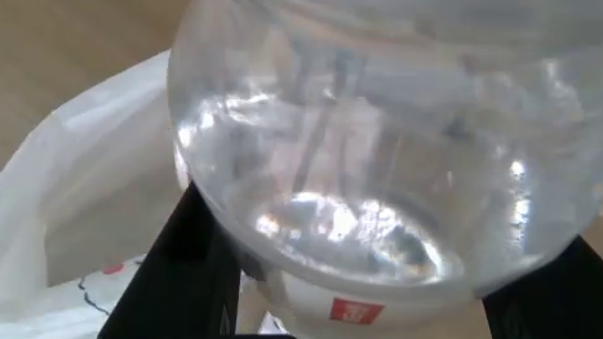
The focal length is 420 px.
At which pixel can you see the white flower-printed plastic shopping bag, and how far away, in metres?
(29, 233), 0.343 metres

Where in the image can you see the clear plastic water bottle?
[402, 182]

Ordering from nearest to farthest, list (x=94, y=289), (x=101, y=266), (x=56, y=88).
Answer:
(x=94, y=289)
(x=101, y=266)
(x=56, y=88)

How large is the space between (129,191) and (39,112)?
0.155m

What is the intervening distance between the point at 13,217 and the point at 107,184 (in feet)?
0.286

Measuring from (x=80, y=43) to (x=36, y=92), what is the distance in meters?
0.091

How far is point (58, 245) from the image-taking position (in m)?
0.364

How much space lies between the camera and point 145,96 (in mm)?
376

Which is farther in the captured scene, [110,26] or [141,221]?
[110,26]

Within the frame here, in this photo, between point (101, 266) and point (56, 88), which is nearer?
point (101, 266)

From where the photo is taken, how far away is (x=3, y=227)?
317 mm

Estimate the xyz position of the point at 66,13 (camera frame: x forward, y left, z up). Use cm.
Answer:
(55.0, 31.3, 20.8)

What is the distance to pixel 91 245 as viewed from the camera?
1.235 feet

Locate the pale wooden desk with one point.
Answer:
(4,40)

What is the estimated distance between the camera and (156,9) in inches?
23.17

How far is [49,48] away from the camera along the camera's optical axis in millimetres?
512

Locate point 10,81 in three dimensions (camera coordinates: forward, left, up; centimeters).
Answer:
(47.5, 33.1, 10.0)

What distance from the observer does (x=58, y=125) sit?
1.111 feet

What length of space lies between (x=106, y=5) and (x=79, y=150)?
0.311 meters

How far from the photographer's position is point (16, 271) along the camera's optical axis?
0.331 m
